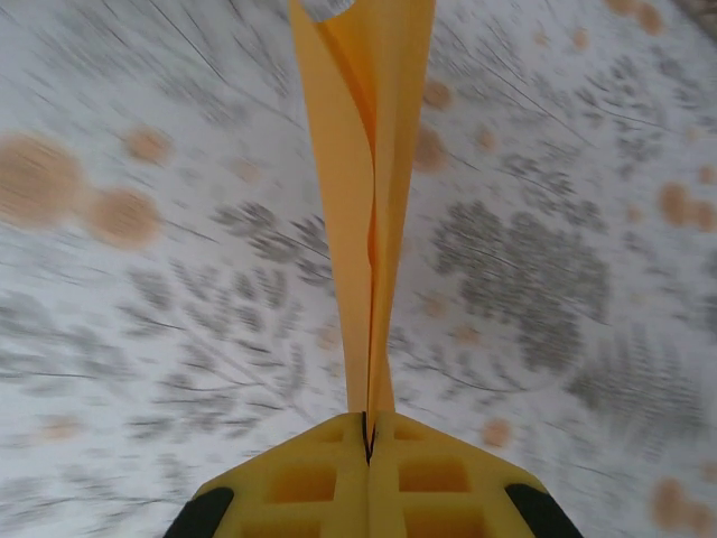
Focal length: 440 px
point (368, 438) depth from viewpoint: 0.08 meters.
depth of point (105, 518): 0.20 meters.
sensor-to-point (509, 287) distance: 0.29 meters.
est. distance point (552, 135) to point (137, 71): 0.27 meters.
